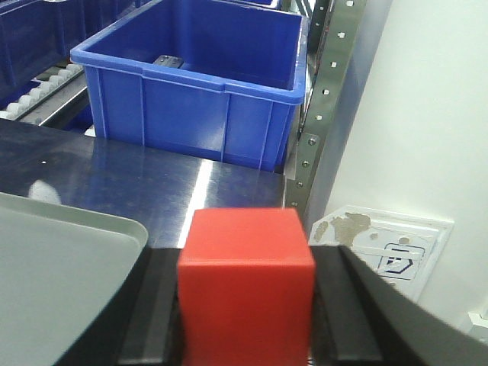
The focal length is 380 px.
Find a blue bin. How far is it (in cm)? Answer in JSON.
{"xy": [224, 107], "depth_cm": 57.4}
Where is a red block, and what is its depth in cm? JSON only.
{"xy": [246, 264], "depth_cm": 8.5}
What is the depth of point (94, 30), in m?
1.004
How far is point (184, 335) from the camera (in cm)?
9.1
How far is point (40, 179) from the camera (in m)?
0.498
